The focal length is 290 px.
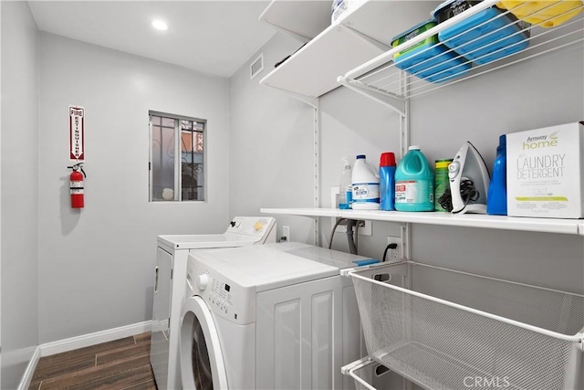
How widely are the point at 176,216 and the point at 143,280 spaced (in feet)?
2.19

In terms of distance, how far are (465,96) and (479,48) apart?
0.26 m

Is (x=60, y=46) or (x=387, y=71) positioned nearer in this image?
(x=387, y=71)

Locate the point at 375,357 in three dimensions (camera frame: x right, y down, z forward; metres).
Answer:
(0.30, 0.59, 1.03)

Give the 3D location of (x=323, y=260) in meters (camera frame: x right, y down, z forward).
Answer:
(0.15, 0.31, 1.37)

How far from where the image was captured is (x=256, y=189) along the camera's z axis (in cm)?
268

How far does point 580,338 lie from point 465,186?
52cm

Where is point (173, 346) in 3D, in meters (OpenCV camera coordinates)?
(-0.68, 0.87, 1.65)

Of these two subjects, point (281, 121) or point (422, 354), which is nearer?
point (422, 354)

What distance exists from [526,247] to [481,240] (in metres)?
0.14

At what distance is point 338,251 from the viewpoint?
1.63m

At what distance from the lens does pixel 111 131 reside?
2605 mm

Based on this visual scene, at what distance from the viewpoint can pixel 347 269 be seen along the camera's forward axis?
44.1 inches

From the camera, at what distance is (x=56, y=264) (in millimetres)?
2379

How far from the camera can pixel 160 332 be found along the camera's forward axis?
192 centimetres

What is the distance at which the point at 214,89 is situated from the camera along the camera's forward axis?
3.15 metres

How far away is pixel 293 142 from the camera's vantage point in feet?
7.10

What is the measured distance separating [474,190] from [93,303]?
2992mm

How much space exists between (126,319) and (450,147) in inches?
117

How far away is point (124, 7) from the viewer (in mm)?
2039

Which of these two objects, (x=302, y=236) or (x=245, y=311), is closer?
(x=245, y=311)

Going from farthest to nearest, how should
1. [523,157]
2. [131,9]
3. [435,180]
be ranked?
[131,9], [435,180], [523,157]

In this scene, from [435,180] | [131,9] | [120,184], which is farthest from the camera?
[120,184]
